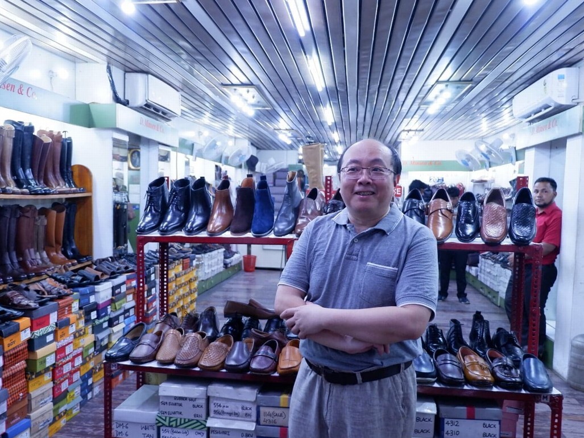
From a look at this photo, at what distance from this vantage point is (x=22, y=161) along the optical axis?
12.7ft

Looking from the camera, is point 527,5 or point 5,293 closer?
point 5,293

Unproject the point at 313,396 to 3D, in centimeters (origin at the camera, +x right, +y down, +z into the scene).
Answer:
(7, 62, 157)

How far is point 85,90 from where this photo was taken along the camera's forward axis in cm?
505

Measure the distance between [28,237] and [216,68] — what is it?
2857 mm

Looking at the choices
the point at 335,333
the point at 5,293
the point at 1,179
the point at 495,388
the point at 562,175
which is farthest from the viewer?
the point at 562,175

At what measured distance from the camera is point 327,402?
153 cm

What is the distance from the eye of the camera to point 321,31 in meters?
4.18

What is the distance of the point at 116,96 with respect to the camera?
5150mm

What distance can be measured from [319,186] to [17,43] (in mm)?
2381

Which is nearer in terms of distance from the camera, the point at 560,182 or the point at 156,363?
the point at 156,363

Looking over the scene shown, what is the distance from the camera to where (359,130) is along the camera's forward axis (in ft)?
37.2

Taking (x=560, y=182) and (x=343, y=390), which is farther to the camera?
(x=560, y=182)

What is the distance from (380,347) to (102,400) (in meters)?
3.08

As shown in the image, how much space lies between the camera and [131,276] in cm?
406

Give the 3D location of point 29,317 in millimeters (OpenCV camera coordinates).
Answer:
(-1691, 637, 2799)

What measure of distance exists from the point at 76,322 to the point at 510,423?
9.68 ft

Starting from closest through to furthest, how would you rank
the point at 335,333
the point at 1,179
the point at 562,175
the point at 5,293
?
the point at 335,333 < the point at 5,293 < the point at 1,179 < the point at 562,175

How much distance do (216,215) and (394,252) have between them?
4.30ft

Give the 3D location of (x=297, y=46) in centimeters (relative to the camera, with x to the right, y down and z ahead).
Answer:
(5, -177, 460)

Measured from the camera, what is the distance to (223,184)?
2.67 metres

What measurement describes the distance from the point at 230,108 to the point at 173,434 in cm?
650

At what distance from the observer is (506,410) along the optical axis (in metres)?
2.56
